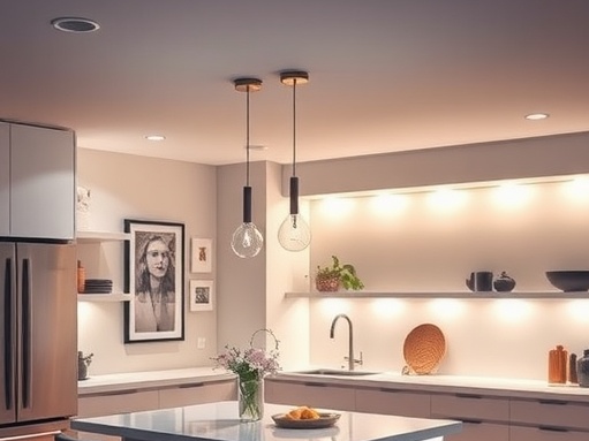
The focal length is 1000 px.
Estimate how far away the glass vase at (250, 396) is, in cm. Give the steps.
Edge pixels: (251, 378), (251, 422)
Real size ≈ 20.2 cm
Size in pixels = 422 − 378 = 44 px
Distance = focal length × real size ÷ size in pixels = 1000 × 20.2 ÷ 44 = 459.1 cm
